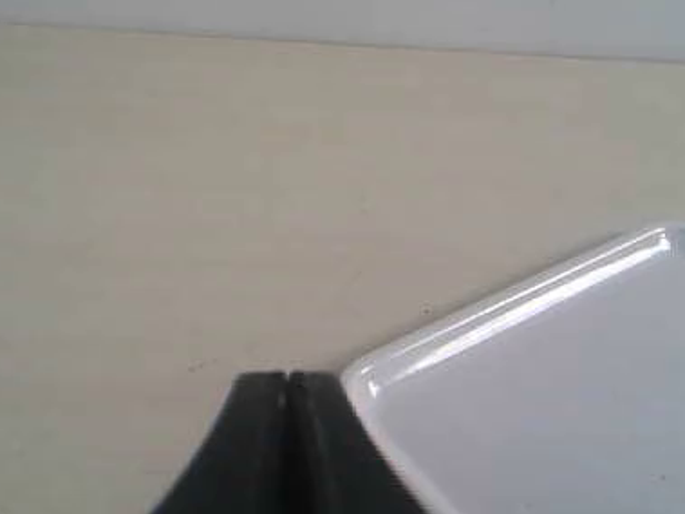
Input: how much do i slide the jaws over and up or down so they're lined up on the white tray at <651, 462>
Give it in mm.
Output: Right: 144 mm, down: 151 mm
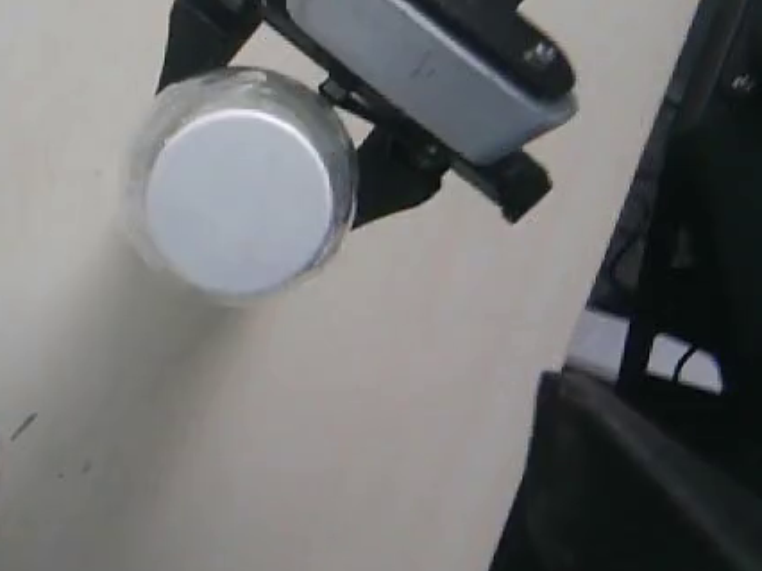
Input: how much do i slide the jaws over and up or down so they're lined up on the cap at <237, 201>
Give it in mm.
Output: Left: 7 mm, up: 5 mm
